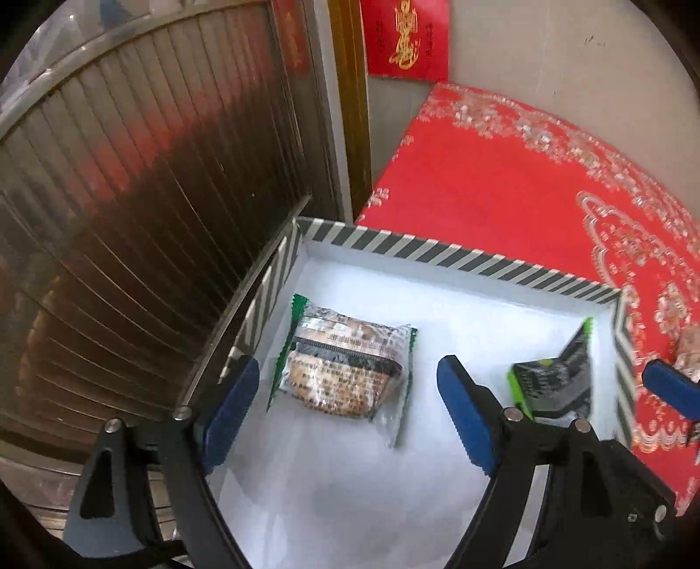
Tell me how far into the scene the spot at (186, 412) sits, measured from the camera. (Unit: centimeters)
7.0 cm
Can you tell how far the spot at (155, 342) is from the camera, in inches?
10.4 in
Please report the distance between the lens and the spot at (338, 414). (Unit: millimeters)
109 mm
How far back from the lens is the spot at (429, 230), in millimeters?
189 mm
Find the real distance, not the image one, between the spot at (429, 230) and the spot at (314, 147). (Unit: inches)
15.7 in
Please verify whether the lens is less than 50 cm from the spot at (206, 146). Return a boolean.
True
